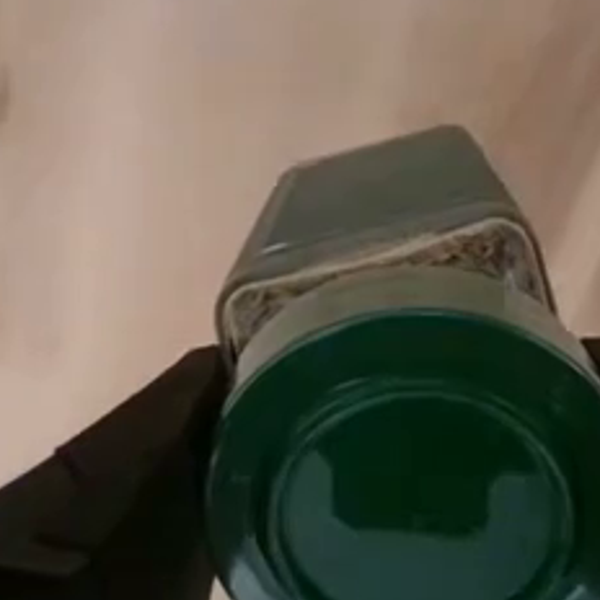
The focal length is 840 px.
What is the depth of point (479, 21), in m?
0.27
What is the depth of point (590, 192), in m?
0.28
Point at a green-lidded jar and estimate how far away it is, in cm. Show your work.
Location: (425, 461)
Endpoints: (210, 473), (592, 370)
Size in pixels = √((592 − 210)² + (473 − 370)²) = 396 px
Real size ≈ 3.8 cm
Depth = focal length × real size ÷ size in pixels = 840 × 3.8 ÷ 396 = 8.1 cm
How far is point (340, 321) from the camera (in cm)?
7.9
